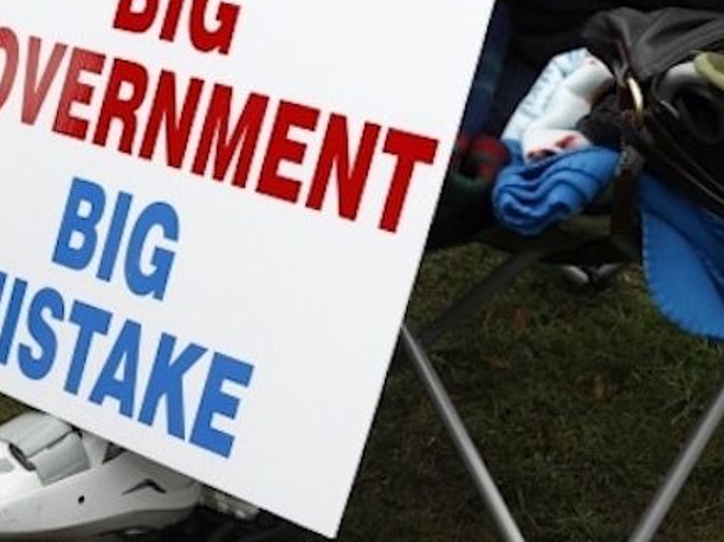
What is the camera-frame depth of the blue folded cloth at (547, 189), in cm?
151.7
